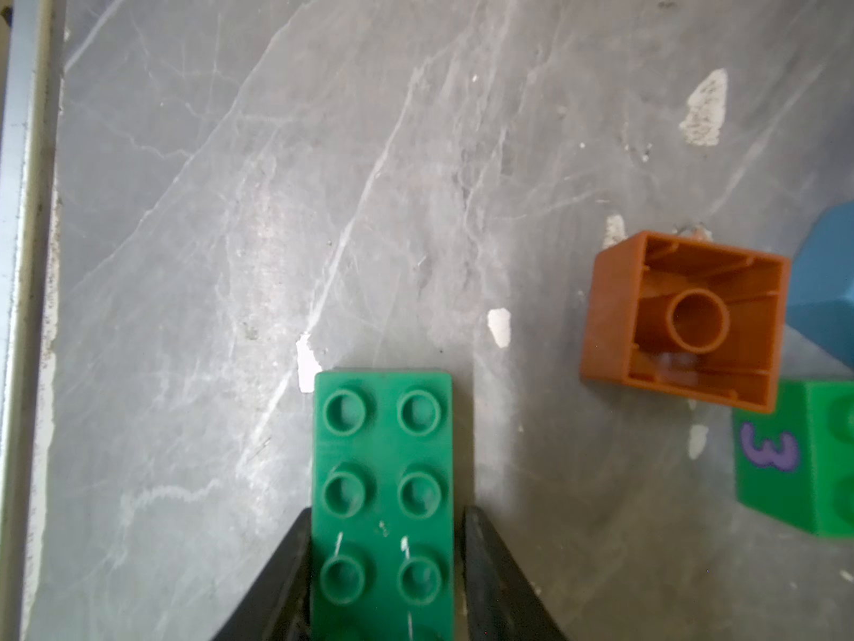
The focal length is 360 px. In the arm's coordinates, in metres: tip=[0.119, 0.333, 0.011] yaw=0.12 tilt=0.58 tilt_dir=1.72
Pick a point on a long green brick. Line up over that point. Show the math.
Long green brick: pixel (381, 500)
Spot straight below the gripper: (386, 528)
Offset right in the picture ≈ -0.001 m
Offset up in the picture ≈ 0.012 m
Picture right, in the arm's axes = (cos(yaw), sin(yaw)) = (cos(0.12), sin(0.12)) = (0.993, 0.120)
Picture up, in the arm's axes = (-sin(yaw), cos(yaw)) = (-0.120, 0.993)
Move = offset right · picture right + offset up · picture up = -0.001 · (0.993, 0.120) + 0.012 · (-0.120, 0.993) = (-0.002, 0.012) m
Target = tip + move = (0.119, 0.333) + (-0.002, 0.012) = (0.117, 0.345) m
Length of the move = √((-0.002)² + 0.012²) = 0.012 m
Lined up before the move (within 0.02 m)? 0.012 < 0.02, so yes
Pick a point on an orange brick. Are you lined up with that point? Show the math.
Orange brick: pixel (687, 322)
Spot straight below the gripper: (386, 528)
Offset right in the picture ≈ 0.071 m
Offset up in the picture ≈ 0.050 m
Picture right, in the arm's axes = (cos(yaw), sin(yaw)) = (cos(0.12), sin(0.12)) = (0.993, 0.120)
Picture up, in the arm's axes = (-sin(yaw), cos(yaw)) = (-0.120, 0.993)
Move = offset right · picture right + offset up · picture up = 0.071 · (0.993, 0.120) + 0.050 · (-0.120, 0.993) = (0.065, 0.058) m
Target = tip + move = (0.119, 0.333) + (0.065, 0.058) = (0.184, 0.391) m
Length of the move = √(0.065² + 0.058²) = 0.087 m
Lined up (within 0.02 m)? 0.087 ≥ 0.02, so no
